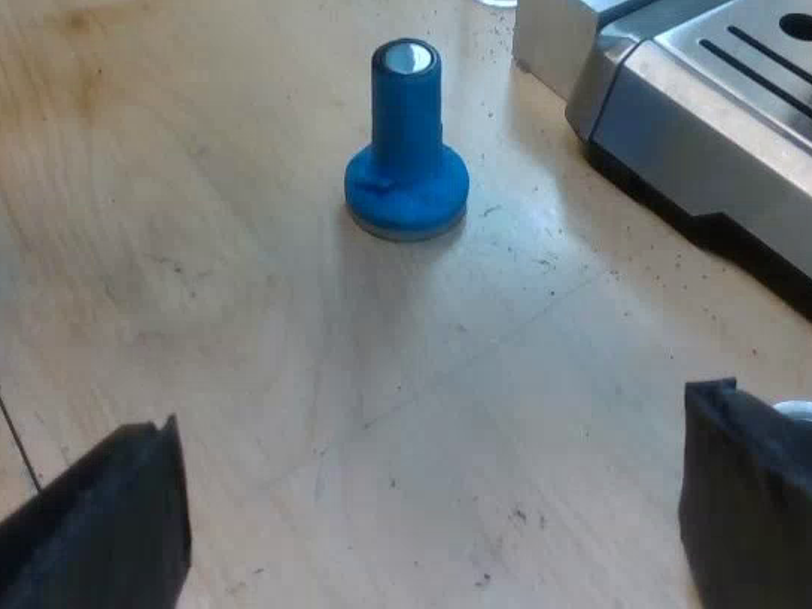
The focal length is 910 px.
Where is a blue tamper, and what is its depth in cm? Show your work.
Location: (406, 140)
Opposite edges: (406, 37), (406, 240)
Size in pixels = 240 - 37 = 203 px
Actual size ≈ 7.7 cm
Distance from the camera = focal length × actual size / size in pixels = 910 × 7.7 / 203 = 34.5 cm
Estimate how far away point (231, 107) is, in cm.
41.3
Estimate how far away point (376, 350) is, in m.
0.325
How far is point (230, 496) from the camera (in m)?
0.288
